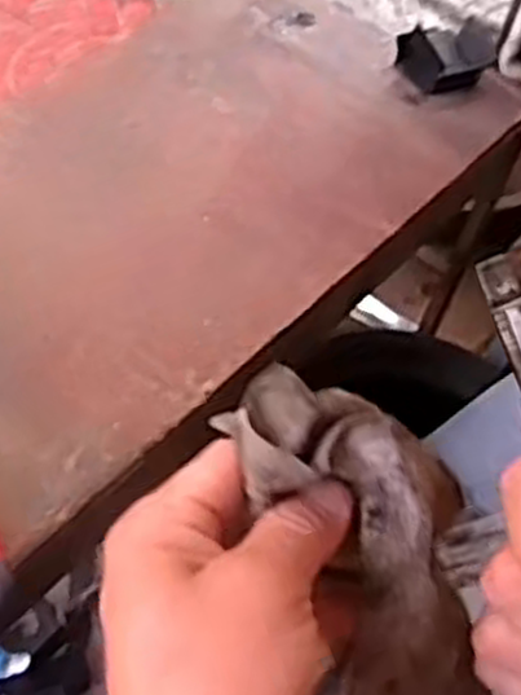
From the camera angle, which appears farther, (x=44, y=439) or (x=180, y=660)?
(x=44, y=439)

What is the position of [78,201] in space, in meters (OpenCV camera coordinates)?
(-0.151, -0.119, 0.852)

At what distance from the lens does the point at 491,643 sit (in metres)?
0.353

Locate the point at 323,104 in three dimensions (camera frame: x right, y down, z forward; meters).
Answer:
(0.058, -0.223, 0.975)

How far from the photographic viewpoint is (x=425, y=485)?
357 mm

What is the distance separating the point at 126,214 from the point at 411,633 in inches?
22.09

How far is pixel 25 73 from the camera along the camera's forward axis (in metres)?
1.670

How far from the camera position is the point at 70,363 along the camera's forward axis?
0.730 meters

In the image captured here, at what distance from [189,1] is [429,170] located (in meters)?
0.342

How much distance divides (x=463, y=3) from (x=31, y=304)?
52.03 inches

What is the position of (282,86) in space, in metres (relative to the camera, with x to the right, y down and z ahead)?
(0.020, -0.241, 0.981)

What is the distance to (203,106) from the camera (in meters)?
0.943

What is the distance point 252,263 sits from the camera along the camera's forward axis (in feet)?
2.729

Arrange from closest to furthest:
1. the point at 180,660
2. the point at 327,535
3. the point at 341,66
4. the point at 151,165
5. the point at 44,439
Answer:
the point at 180,660 → the point at 327,535 → the point at 44,439 → the point at 151,165 → the point at 341,66

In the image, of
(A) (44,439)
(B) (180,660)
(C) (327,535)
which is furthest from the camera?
(A) (44,439)

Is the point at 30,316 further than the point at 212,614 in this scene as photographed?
Yes

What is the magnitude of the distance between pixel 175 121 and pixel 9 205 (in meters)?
0.180

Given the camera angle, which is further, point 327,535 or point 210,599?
point 327,535

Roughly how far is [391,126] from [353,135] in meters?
0.046

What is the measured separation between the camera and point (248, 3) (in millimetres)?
1090

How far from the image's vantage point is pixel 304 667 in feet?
0.974

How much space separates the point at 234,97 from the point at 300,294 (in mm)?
240

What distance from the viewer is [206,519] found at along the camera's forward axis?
1.083 feet
